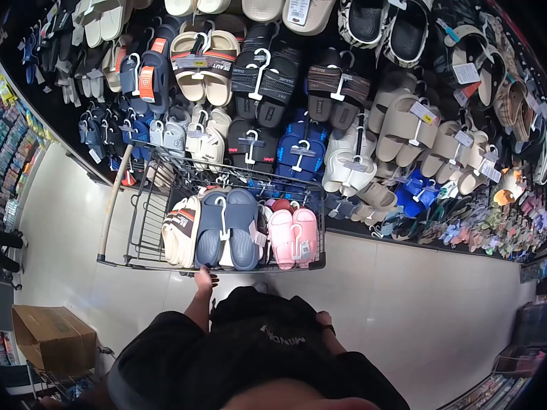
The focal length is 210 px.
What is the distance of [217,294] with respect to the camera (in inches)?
46.35

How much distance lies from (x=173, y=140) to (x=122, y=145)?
0.390 m

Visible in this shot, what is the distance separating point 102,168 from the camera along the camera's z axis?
1211 millimetres

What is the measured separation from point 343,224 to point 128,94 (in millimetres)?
1602

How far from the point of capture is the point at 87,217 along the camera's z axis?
1432 millimetres

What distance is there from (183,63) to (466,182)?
1170 mm

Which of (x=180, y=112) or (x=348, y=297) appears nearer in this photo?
(x=180, y=112)

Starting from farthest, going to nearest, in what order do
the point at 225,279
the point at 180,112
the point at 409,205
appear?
the point at 225,279
the point at 409,205
the point at 180,112

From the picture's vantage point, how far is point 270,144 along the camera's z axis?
847 mm

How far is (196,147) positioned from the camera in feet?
2.756

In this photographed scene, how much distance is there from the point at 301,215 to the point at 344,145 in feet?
1.157

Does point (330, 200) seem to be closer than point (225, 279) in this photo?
Yes

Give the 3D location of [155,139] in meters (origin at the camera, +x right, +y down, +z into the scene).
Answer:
(-0.557, -0.311, 0.847)

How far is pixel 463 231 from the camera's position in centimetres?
109.6

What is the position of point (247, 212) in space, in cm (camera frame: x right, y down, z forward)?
(-8.8, 2.5, 69.2)

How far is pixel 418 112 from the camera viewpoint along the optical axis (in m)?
0.457

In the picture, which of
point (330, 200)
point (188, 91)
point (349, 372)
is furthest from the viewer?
point (330, 200)

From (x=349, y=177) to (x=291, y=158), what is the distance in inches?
10.26

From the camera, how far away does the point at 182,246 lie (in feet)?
2.280

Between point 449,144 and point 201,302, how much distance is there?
3.094 ft

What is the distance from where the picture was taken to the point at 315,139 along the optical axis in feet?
2.803

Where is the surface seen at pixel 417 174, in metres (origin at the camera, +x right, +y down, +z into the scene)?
(0.722, -0.147, 0.859)

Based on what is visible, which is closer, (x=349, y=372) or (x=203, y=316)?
(x=349, y=372)
